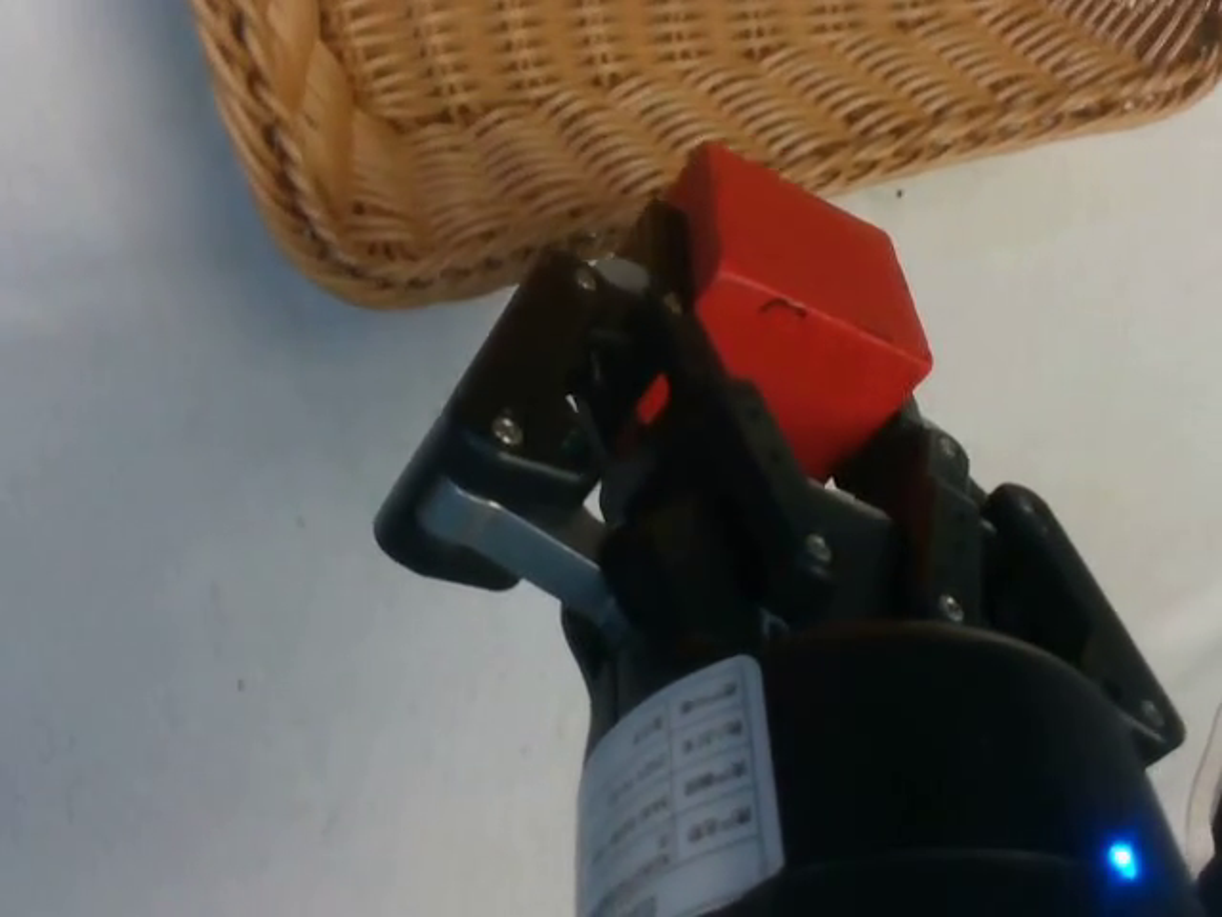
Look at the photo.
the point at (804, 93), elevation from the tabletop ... 0.04 meters.
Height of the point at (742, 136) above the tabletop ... 0.05 meters.
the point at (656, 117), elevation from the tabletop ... 0.03 meters.
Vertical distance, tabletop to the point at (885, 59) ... 0.03 meters.
